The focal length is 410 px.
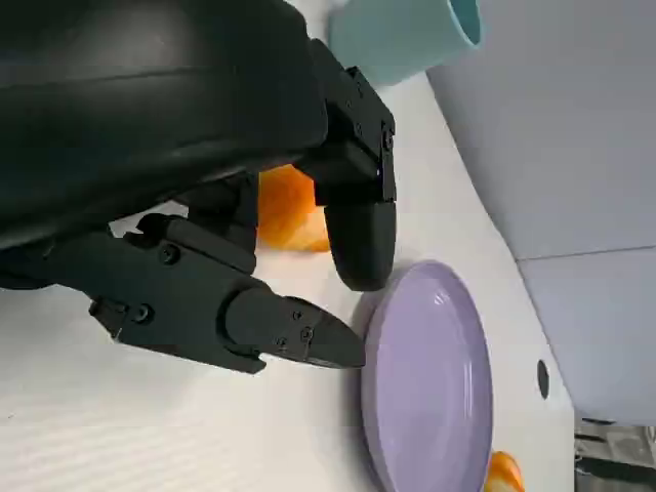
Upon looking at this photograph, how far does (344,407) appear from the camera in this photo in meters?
0.26

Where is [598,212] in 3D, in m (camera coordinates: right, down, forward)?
(0.330, -0.044, 0.500)

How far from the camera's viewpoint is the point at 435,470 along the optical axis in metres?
0.32

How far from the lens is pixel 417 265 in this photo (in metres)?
0.31

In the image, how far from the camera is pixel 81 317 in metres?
0.15

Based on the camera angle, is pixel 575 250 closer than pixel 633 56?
No

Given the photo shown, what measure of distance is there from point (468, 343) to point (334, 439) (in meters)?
0.19

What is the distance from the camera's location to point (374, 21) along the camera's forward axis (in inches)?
10.95

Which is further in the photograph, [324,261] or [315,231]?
[324,261]

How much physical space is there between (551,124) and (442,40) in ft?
0.84

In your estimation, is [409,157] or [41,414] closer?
[41,414]

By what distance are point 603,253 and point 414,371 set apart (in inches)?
14.70

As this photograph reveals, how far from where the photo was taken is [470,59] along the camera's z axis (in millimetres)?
446

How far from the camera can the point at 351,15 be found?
0.29m

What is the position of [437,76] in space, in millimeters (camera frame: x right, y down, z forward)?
(121, -201, 471)

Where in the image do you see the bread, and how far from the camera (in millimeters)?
(292, 216), 199 millimeters

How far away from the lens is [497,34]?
0.42 meters

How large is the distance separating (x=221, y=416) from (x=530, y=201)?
1.581 feet
